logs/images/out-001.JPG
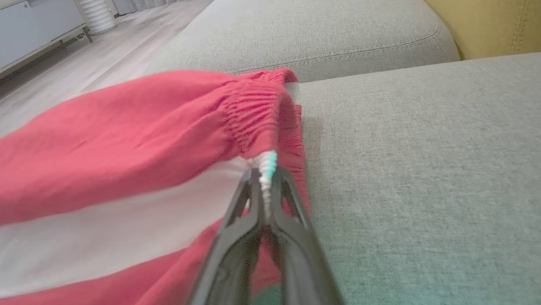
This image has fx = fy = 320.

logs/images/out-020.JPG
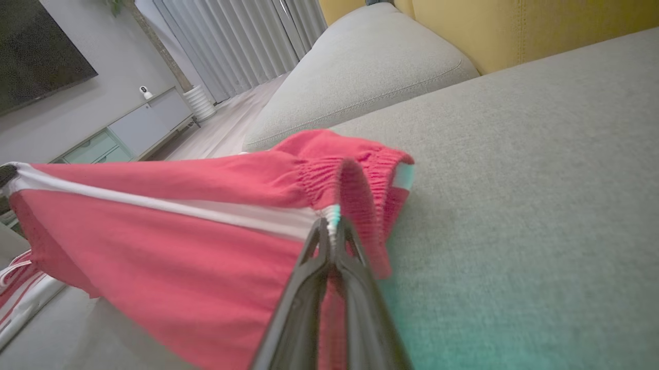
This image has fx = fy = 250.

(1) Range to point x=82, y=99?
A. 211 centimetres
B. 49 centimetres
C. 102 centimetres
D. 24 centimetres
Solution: A
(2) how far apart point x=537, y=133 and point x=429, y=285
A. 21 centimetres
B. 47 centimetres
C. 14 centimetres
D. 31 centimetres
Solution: C
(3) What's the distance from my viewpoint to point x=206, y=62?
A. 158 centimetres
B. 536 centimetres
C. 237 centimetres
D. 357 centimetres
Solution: D
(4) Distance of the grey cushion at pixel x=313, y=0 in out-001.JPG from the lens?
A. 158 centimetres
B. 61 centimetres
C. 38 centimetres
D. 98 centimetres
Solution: B
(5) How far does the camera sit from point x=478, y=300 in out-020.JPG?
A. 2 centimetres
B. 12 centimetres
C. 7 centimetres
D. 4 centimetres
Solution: B
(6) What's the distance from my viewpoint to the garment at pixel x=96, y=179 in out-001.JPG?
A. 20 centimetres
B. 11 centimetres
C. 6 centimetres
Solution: B
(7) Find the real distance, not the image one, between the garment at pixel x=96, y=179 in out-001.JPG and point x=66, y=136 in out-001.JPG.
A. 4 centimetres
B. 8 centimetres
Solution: A
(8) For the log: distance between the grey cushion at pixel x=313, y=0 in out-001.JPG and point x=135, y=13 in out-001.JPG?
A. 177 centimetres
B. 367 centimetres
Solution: B
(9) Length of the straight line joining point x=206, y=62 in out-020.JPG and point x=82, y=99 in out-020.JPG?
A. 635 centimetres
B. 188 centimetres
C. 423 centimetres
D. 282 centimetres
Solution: B
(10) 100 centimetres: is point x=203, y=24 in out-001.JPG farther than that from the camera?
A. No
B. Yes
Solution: A
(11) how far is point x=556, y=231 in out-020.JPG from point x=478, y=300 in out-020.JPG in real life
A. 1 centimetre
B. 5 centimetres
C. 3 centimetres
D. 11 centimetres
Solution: B
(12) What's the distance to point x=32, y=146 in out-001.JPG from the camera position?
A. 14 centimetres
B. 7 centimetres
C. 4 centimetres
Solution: A
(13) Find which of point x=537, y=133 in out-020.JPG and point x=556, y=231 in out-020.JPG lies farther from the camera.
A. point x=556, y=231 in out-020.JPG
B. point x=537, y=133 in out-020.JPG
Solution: B
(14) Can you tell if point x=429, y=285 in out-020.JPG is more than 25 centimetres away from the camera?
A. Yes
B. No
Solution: B
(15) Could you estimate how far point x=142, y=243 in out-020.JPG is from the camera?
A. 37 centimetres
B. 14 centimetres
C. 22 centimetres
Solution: B
